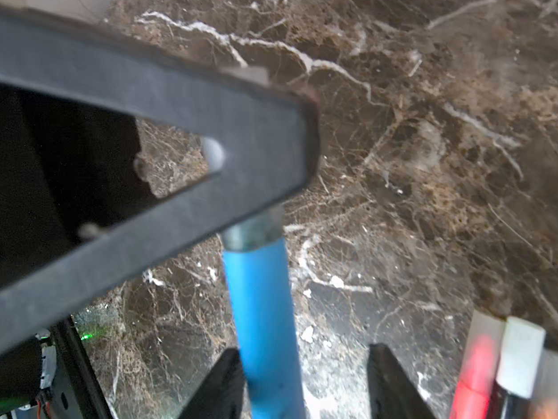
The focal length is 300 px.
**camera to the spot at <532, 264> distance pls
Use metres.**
0.151

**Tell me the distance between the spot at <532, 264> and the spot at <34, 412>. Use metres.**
0.441

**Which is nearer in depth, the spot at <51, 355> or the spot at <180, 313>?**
spot at <180, 313>

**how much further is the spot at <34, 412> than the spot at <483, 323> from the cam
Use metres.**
0.174

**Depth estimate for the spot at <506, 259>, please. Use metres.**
0.157

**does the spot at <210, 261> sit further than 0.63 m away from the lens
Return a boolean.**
False

